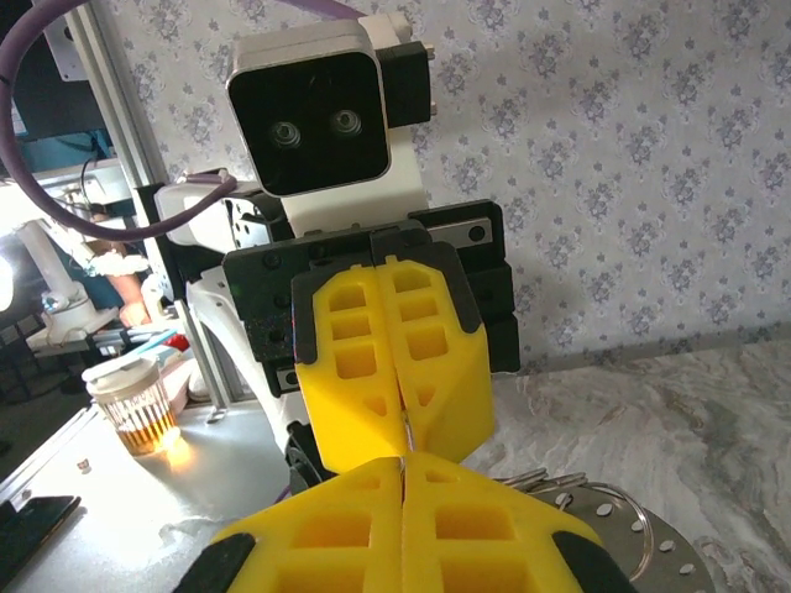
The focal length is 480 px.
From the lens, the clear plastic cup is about 64.4 cm away.
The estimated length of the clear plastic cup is 14.1 cm.
